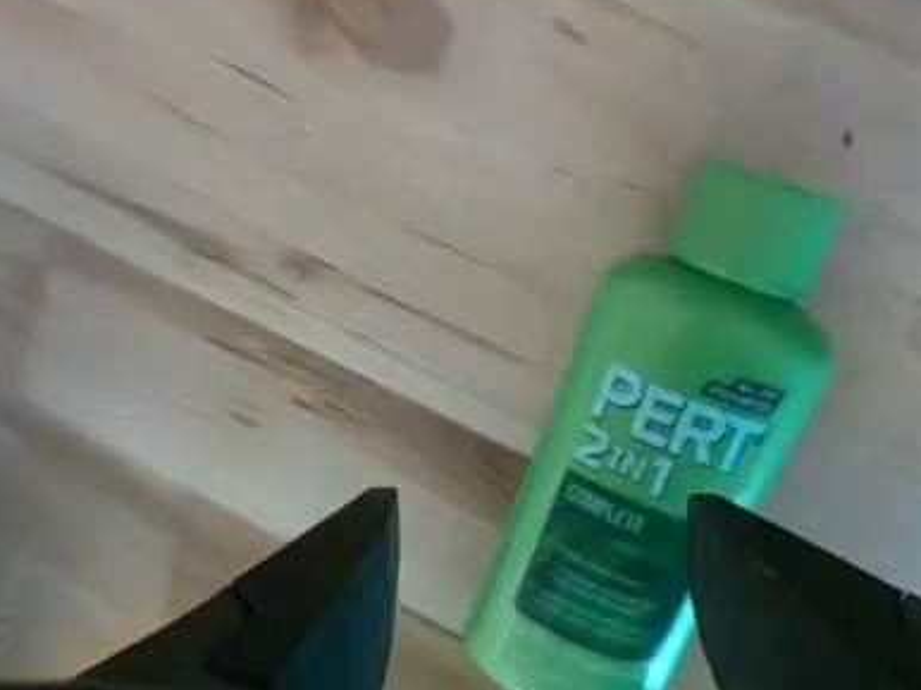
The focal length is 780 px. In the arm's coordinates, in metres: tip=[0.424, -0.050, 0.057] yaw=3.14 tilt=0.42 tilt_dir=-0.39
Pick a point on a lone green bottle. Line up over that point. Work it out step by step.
Lone green bottle: pixel (652, 524)
Going straight down, the gripper lands at: (581, 510)
Offset right in the picture ≈ 0.012 m
Offset up in the picture ≈ -0.001 m
Picture right, in the arm's axes = (cos(yaw), sin(yaw)) = (cos(3.14), sin(3.14)) = (-1.000, 0.002)
Picture up, in the arm's axes = (-sin(yaw), cos(yaw)) = (-0.002, -1.000)
Move = offset right × picture right + offset up × picture up = 0.012 × (-1.000, 0.002) + (-0.001) × (-0.002, -1.000) = (-0.012, 0.001) m
Target = tip + move = (0.424, -0.050) + (-0.012, 0.001) = (0.412, -0.049) m
Distance to move = √((-0.012)² + 0.001²) = 0.012 m
Already lined up (within 0.02 m)? 0.012 < 0.02, so yes
